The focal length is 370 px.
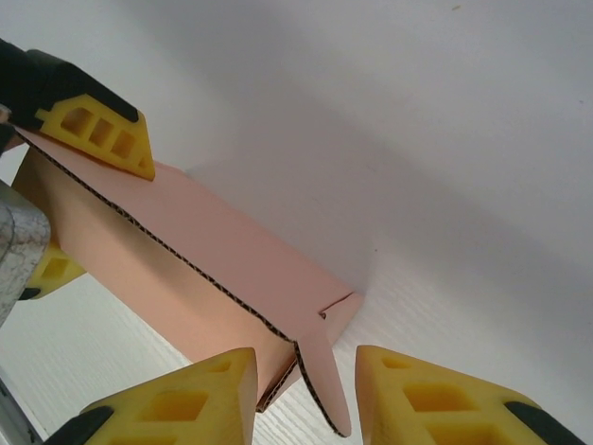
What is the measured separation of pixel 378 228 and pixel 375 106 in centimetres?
7.8

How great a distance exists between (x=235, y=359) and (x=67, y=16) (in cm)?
35.5

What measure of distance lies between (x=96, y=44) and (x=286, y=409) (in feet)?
1.013

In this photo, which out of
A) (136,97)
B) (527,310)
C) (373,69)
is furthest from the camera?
(136,97)

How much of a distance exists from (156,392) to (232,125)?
211mm

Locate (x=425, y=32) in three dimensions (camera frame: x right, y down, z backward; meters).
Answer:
(0.082, -0.121, -0.233)

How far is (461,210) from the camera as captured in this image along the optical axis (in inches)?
8.27

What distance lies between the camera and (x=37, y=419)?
0.838 ft

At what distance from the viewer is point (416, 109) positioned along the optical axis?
226 millimetres

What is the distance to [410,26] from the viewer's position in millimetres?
236

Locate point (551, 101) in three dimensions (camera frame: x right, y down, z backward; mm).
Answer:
(146, -69, -208)

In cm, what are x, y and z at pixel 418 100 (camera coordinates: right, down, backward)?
(7.5, -7.5, -22.6)

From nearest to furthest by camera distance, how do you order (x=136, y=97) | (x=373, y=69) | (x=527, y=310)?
(x=527, y=310) → (x=373, y=69) → (x=136, y=97)

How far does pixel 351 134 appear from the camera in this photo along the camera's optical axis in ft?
0.766

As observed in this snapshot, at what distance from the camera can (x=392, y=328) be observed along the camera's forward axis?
0.209m

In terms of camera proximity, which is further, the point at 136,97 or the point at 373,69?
the point at 136,97

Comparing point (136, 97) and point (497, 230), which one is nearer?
point (497, 230)

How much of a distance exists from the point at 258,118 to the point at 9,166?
0.213 meters

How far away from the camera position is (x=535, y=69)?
21.2 centimetres

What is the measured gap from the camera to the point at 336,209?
0.228 m

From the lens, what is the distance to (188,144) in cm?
26.1

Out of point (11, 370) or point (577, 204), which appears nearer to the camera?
point (577, 204)

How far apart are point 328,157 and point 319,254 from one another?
61 millimetres
